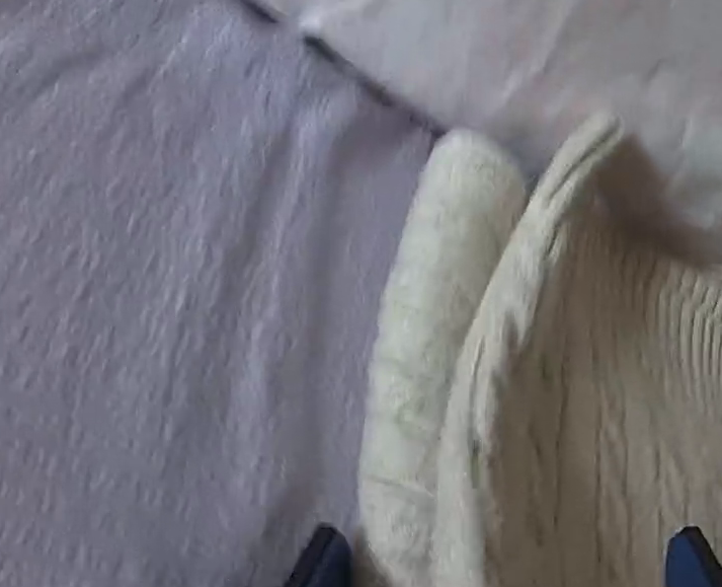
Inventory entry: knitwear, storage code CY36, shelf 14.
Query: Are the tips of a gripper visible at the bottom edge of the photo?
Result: Yes, two dark tips.
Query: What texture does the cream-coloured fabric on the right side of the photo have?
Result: A ribbed, knitted texture.
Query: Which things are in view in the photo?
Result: Purple fabric, pale pinkish fabric, a cream knitted item and gripper tips.
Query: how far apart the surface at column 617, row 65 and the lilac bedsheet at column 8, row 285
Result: Going straight from the surface at column 617, row 65 to the lilac bedsheet at column 8, row 285 covers 15.7 centimetres.
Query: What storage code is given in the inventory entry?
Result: CY36
